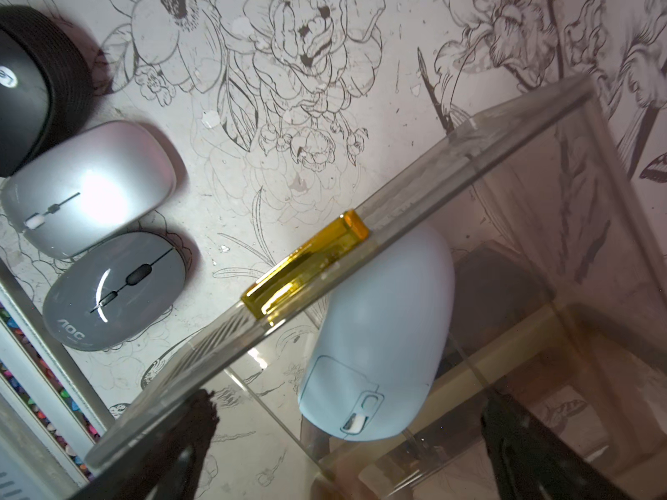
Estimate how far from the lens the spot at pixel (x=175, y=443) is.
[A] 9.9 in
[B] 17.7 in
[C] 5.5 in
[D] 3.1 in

[D]

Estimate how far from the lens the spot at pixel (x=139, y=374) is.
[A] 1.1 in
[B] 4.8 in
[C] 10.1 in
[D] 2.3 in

[C]

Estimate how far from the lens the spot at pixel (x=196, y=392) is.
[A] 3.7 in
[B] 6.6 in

[A]

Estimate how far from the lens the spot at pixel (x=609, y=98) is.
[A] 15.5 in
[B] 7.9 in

[B]

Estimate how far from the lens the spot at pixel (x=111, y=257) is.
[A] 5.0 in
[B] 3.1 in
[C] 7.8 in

[C]

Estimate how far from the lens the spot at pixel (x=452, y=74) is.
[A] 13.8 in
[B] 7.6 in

[B]

